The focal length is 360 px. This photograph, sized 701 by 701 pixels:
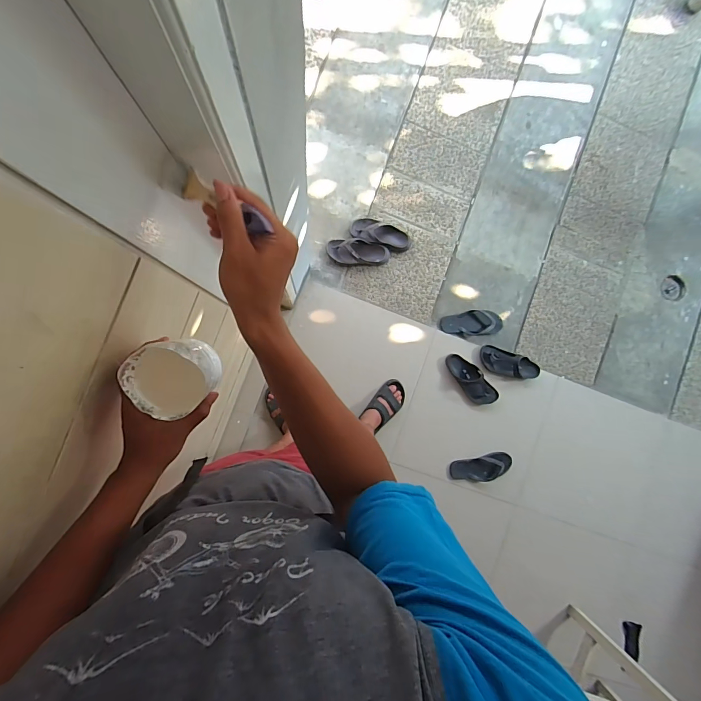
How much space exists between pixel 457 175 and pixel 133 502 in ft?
5.66

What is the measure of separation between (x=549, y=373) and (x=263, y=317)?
1622mm

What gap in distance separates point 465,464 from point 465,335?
1.852 feet

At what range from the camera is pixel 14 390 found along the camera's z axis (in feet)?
0.99

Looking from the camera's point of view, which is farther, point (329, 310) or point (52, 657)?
point (329, 310)

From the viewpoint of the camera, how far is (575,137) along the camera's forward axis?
5.634 ft

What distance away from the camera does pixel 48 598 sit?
14.24 inches

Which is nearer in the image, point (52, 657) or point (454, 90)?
point (52, 657)

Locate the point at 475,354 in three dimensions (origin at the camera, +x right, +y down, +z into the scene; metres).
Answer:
(0.545, 0.016, 1.594)

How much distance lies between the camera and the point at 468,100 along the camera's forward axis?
65.22 inches

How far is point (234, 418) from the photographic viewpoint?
57.17 inches

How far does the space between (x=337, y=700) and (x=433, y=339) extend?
1431 mm

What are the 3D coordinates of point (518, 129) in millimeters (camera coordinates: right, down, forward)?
(773, -1020, 1680)

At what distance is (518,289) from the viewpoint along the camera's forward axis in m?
1.66

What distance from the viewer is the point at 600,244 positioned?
1.71 m

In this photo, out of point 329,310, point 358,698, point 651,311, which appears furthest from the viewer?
point 651,311

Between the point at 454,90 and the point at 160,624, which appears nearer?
the point at 160,624

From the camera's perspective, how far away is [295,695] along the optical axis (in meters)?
0.19

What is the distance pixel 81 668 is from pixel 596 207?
7.092ft

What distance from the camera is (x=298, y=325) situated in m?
1.49

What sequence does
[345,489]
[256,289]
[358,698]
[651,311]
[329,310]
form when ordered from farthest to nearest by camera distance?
[651,311], [329,310], [345,489], [256,289], [358,698]

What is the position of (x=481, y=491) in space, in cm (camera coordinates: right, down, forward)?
(58.8, 63.4, 163.8)

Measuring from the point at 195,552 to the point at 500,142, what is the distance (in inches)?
76.59
